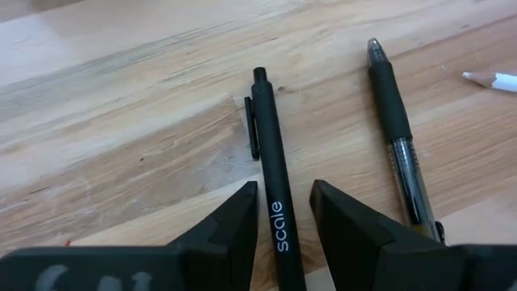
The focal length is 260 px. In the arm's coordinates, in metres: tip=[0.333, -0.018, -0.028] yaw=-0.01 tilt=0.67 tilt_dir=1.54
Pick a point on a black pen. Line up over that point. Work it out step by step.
Black pen: pixel (273, 162)
Going straight down, the gripper lands at: (285, 193)
Offset right in the picture ≈ -0.005 m
Offset up in the picture ≈ 0.012 m
Picture right, in the arm's axes = (cos(yaw), sin(yaw)) = (cos(-0.01), sin(-0.01)) = (1.000, -0.010)
Picture up, in the arm's axes = (-sin(yaw), cos(yaw)) = (0.010, 1.000)
Move = offset right × picture right + offset up × picture up = -0.005 × (1.000, -0.010) + 0.012 × (0.010, 1.000) = (-0.005, 0.012) m
Goal = tip + move = (0.333, -0.018) + (-0.005, 0.012) = (0.328, -0.006) m
Length of the move = √((-0.005)² + 0.012²) = 0.013 m
Lined up to begin with (within 0.02 m)? 0.013 < 0.02, so yes
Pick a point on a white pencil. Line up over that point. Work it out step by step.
White pencil: pixel (493, 79)
Going straight down, the gripper lands at: (285, 193)
Offset right in the picture ≈ 0.096 m
Offset up in the picture ≈ 0.050 m
Picture right, in the arm's axes = (cos(yaw), sin(yaw)) = (cos(-0.01), sin(-0.01)) = (1.000, -0.010)
Picture up, in the arm's axes = (-sin(yaw), cos(yaw)) = (0.010, 1.000)
Move = offset right × picture right + offset up × picture up = 0.096 × (1.000, -0.010) + 0.050 × (0.010, 1.000) = (0.097, 0.049) m
Goal = tip + move = (0.333, -0.018) + (0.097, 0.049) = (0.430, 0.031) m
Length of the move = √(0.097² + 0.049²) = 0.109 m
Lined up to begin with (within 0.02 m)? 0.109 ≥ 0.02, so no
